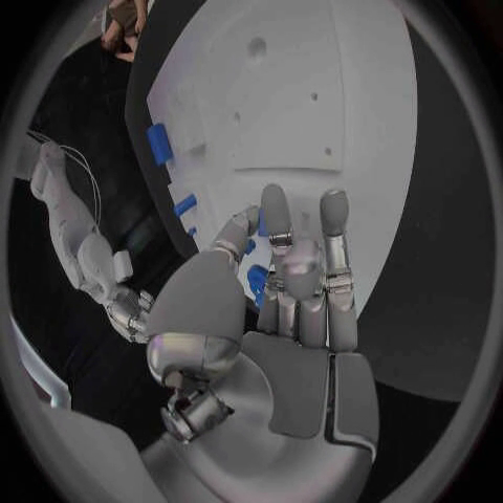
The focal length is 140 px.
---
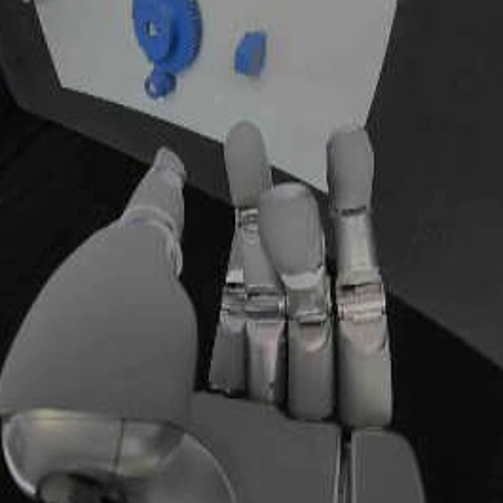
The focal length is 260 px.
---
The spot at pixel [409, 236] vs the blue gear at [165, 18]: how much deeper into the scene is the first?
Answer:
4 cm
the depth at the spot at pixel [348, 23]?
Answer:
11 cm
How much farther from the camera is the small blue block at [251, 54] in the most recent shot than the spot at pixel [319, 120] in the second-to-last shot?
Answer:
5 cm
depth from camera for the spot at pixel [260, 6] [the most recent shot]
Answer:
13 cm
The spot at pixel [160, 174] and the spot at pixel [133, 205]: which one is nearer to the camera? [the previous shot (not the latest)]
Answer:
the spot at pixel [160, 174]
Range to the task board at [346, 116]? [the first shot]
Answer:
7 cm
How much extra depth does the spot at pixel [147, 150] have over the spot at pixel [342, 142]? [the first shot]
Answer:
23 cm
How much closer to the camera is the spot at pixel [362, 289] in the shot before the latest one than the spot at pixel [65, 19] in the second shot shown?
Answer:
6 cm
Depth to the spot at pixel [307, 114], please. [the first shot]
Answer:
8 cm
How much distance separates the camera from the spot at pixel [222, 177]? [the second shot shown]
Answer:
25 cm
